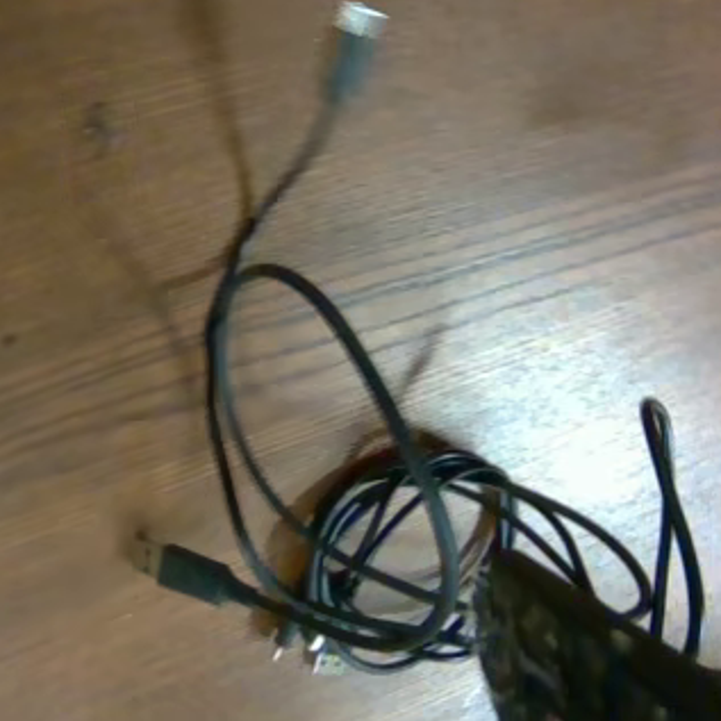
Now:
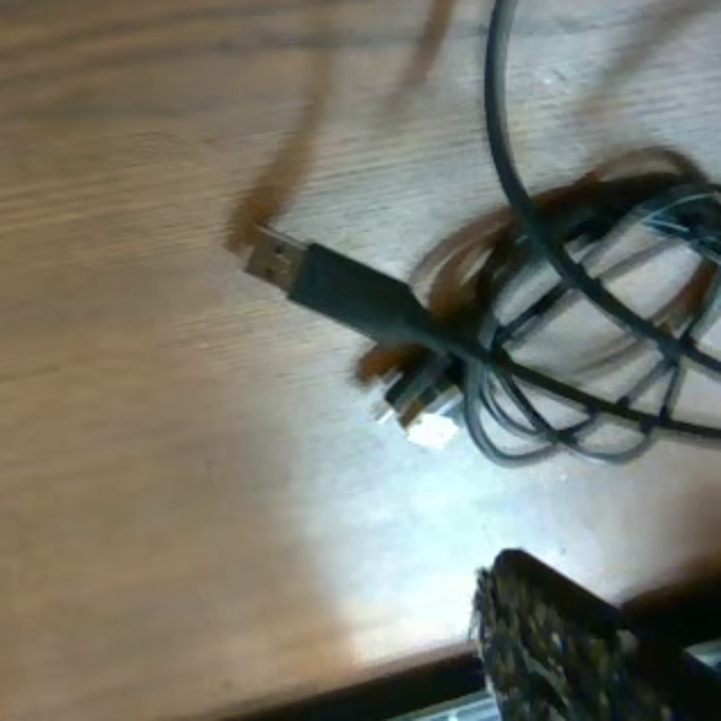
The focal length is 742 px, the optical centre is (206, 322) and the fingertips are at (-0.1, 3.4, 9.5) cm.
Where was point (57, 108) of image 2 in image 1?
[2, 477]
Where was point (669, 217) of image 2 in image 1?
[423, 472]
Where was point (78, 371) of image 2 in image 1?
[46, 649]
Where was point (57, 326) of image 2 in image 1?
[23, 617]
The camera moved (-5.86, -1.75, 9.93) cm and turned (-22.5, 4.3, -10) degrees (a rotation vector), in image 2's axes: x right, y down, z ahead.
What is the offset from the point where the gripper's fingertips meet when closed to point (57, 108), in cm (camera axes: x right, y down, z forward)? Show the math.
Same point in image 1: (2, 477)
Lens distortion: small
Corrected for the turn = (2, 477) rotated by (22.5, -4.3, 10) degrees = (-60, 139)
Disparity in x = -60 - 57 = -117 px
Pixels from centre = -60 - 206 = -266 px
Depth = (focal length × move right - pixels from centre × move ahead) / disparity = (742 × (-5.86) - (-266) × 9.93) / (-117) = (-4348.12 - (-2641.38)) / (-117) = -1706.74 / (-117) = 14.6 cm
Right of the camera = (x - centre x) × depth / focal length = (57 - 206) × 14.6 / 742 = -2.9 cm
Down from the camera = (y - centre y) × depth / focal length = (108 - 322) × 14.6 / 742 = -4.2 cm
Offset = (right, down, depth) - fingertips = (-2.9, -4.2, 14.6) - (-0.1, 3.4, 9.5) = (-2.8, -7.6, 5.1) cm
If I closed now, would that point be between the fingertips? no
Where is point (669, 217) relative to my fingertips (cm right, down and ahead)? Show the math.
Same point in image 1: (423, 472)
Lens distortion: small
Corrected for the turn = (423, 472) rotated by (22.5, -4.3, 10) degrees = (358, 208)
Disparity in x = 358 - 669 = -311 px
Pixels from centre = 358 - 206 = 152 px
Depth = (focal length × move right - pixels from centre × move ahead) / disparity = (742 × (-5.86) - 152 × 9.93) / (-311) = (-4348.12 - 1509.36) / (-311) = -5857.48 / (-311) = 18.8 cm
Right of the camera ≈ 11.9 cm
Down from the camera ≈ -2.7 cm
Offset = (right, down, depth) - fingertips = (11.9, -2.7, 18.8) - (-0.1, 3.4, 9.5) = (12.0, -6.1, 9.3) cm
If I closed now, would that point be between the fingertips? no
